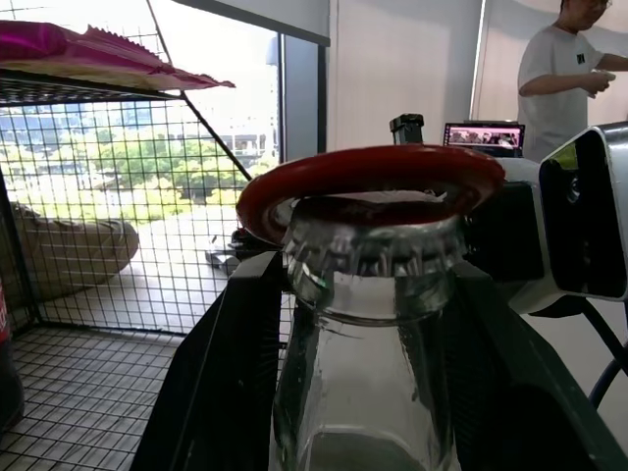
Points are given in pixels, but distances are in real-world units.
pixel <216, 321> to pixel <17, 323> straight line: 38.3 cm
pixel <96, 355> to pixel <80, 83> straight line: 22.0 cm
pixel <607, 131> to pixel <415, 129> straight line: 5.8 cm
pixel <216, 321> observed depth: 7.1 cm
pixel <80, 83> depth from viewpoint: 20.9 cm
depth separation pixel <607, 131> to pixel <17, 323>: 23.6 cm
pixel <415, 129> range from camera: 14.2 cm
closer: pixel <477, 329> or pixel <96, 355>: pixel <477, 329>
